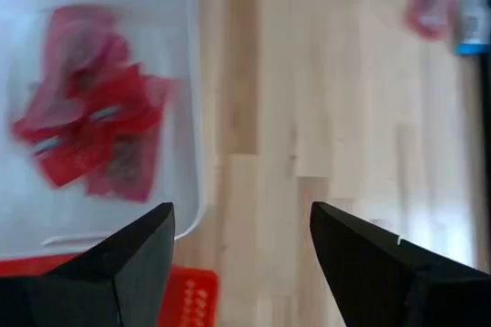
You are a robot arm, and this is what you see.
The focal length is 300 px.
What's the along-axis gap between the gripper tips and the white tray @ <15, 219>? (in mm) 100
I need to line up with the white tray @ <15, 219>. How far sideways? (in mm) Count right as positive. -167
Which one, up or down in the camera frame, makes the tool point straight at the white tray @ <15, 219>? down
